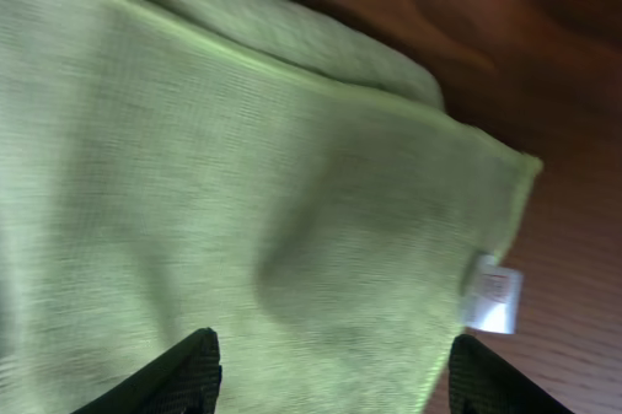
Q1. What move do the gripper fingers need, in their own frame, to reach the cloth at (242, 188) in m?
A1. To get to the cloth at (242, 188): 0.031 meters left, 0.024 meters up and 0.058 meters forward.

Q2. How far does the white tag at (491, 300) sit to either side of the jaws in m?
A2. From here, 0.061 meters right.

Q3. Tool tip moves 0.1 meters along its heading. Still short of the white tag at (491, 300) afterwards? Write 1 for yes and 0 for no.
A3. 0

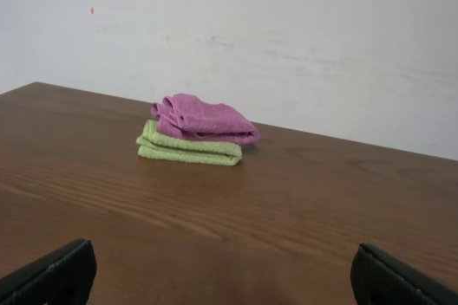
Q4. How far does the cloth at (164, 147) sit to either side of the jaws in m?
A4. From here, 0.089 meters left.

Q5. Tool tip moves 0.2 meters along its heading. Still short of the purple towel at (195, 120) afterwards? Write 1 for yes and 0 for no.
A5. 1

